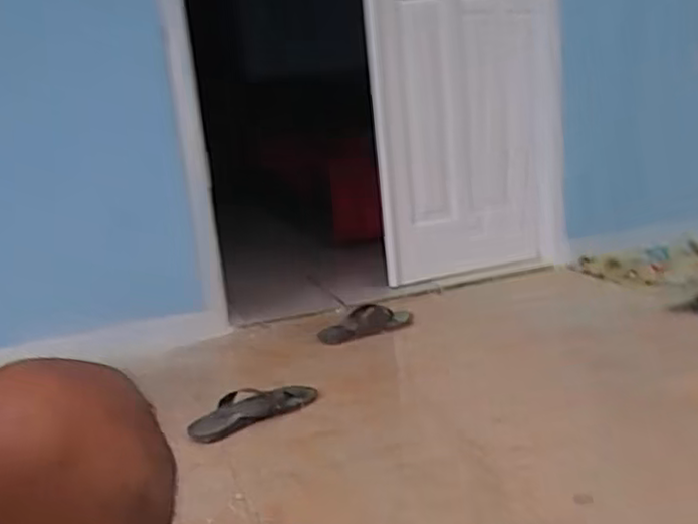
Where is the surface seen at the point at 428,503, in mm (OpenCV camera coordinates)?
(124, 377, 1118)

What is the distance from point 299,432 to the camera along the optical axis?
138.6 cm

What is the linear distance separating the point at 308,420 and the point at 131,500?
3.463ft

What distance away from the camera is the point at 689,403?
4.491 feet

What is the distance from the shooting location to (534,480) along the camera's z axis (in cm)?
115.6

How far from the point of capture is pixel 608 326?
179.6 centimetres

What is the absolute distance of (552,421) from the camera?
1.354 metres

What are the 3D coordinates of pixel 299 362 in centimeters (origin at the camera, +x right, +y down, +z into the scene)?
(-12.8, 26.1, 185.9)

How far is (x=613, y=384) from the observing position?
151.7 cm

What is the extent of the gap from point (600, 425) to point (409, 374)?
0.497 m

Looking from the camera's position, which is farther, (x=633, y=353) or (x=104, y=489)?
(x=633, y=353)

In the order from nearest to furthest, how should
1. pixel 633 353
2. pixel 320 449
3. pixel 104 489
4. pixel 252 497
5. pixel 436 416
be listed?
1. pixel 104 489
2. pixel 252 497
3. pixel 320 449
4. pixel 436 416
5. pixel 633 353

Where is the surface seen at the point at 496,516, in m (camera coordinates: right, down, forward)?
(0.216, 0.372, 1.049)

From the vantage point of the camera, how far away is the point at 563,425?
133.7cm

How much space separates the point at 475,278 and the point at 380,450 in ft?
3.746

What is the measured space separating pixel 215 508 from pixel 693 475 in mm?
752

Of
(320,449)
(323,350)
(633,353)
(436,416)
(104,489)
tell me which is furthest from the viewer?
(323,350)

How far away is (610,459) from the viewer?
1.191 metres

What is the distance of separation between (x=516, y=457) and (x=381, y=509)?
0.282 meters

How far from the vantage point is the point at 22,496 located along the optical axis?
0.366 meters

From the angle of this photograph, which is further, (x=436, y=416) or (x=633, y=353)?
(x=633, y=353)

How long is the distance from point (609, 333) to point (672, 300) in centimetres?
27.4
